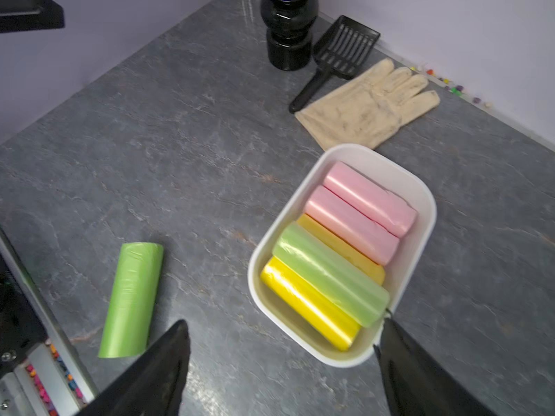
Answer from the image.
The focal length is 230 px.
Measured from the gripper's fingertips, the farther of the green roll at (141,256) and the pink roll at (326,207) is the green roll.
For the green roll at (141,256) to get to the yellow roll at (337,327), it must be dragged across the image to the right.
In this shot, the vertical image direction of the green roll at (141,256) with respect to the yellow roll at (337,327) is up.
